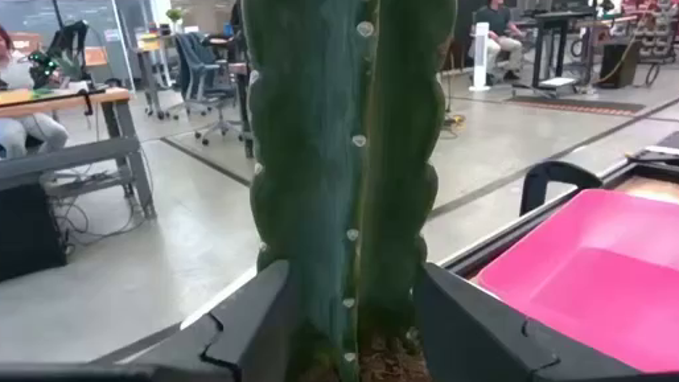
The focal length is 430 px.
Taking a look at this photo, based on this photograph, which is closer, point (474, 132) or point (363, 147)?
point (363, 147)

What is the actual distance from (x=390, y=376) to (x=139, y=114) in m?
5.24

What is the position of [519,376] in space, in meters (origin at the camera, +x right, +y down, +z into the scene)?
(0.026, 0.027, 0.061)

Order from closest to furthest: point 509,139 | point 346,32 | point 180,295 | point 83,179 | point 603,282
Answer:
point 346,32
point 603,282
point 180,295
point 83,179
point 509,139

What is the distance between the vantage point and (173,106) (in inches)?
178.64

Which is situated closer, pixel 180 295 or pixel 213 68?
pixel 180 295

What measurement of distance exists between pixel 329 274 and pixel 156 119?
5.11 metres

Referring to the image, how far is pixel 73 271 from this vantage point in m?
2.18

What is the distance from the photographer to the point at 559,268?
46.2cm

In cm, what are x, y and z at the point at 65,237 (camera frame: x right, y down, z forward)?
(-166.1, 27.9, 249.7)

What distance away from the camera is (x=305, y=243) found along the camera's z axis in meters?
0.12

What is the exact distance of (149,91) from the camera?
174.49 inches

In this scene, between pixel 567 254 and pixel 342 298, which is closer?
pixel 342 298

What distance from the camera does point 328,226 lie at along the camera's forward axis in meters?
0.12

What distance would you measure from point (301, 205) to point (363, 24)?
0.05 meters

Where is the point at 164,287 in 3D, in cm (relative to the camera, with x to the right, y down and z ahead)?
(-83.4, 45.9, 198.2)

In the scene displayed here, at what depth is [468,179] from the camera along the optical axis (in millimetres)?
2971

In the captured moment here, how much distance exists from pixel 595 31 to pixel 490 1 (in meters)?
1.19

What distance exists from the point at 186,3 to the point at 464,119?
307.8 cm

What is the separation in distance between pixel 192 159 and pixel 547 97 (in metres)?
3.93

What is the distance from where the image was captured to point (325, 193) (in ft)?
0.37

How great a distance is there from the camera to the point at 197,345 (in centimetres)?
6.2

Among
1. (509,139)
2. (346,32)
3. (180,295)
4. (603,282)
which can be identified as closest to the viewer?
(346,32)
